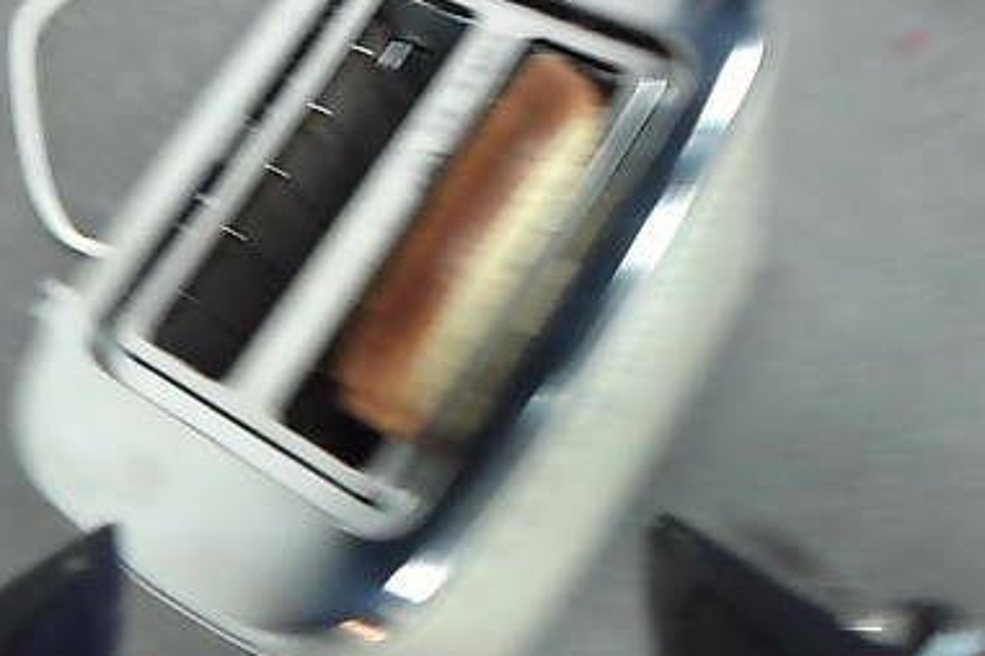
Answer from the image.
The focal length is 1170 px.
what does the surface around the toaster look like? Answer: Plain grey surface
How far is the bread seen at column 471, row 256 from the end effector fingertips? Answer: approx. 8.2 in
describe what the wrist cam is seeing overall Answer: A white two-slot toaster is seen from above at an angle, with a slice of bread in one slot and the other slot empty. Dark gripper fingers show at the bottom left and bottom right. The image has noticeable motion blur.
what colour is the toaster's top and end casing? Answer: White
